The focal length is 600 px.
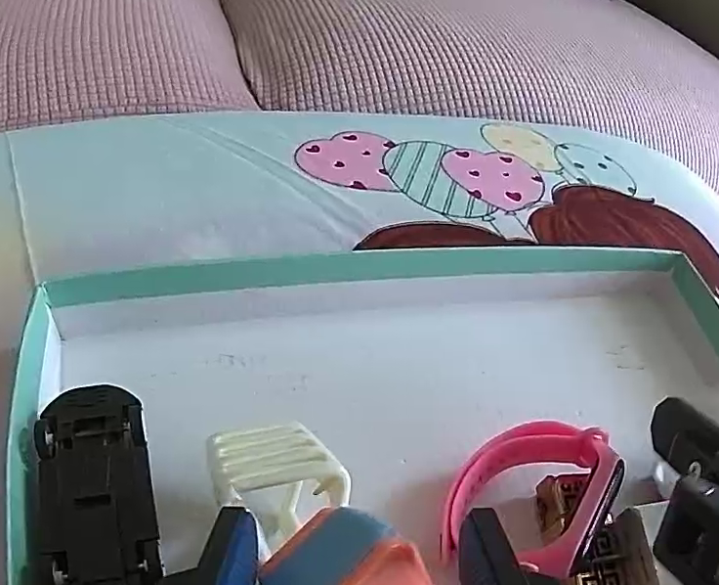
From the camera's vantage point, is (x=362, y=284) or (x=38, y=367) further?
(x=362, y=284)

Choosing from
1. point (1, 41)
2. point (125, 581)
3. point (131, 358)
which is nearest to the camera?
point (125, 581)

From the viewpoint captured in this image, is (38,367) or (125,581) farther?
(38,367)

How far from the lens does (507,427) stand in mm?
218

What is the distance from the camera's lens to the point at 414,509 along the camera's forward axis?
0.189m

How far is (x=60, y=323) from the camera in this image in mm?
200

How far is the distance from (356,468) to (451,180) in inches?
7.42

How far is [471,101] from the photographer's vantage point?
1.487ft

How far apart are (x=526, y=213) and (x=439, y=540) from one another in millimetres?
196

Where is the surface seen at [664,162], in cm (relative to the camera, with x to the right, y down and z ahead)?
(24.0, -10.9, 42.7)

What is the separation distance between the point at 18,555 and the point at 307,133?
0.274 m

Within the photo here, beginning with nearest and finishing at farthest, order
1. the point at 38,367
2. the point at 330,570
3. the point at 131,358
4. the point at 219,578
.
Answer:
the point at 219,578
the point at 330,570
the point at 38,367
the point at 131,358

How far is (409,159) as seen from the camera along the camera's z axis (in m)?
0.338

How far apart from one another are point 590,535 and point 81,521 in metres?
0.146

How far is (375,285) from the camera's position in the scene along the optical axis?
236 mm

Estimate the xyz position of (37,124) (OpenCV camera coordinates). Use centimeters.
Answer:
(-20.5, -11.4, 33.9)

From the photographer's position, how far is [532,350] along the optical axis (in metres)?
0.246

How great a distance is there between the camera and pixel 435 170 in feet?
1.095

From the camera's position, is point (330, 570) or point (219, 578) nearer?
point (219, 578)

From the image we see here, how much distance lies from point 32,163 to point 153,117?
0.261 ft

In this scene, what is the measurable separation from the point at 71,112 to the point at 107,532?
304 mm

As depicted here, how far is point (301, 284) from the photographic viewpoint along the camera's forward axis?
0.226 meters

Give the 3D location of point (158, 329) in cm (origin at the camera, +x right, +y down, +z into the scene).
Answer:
(-7.5, 1.3, 21.6)
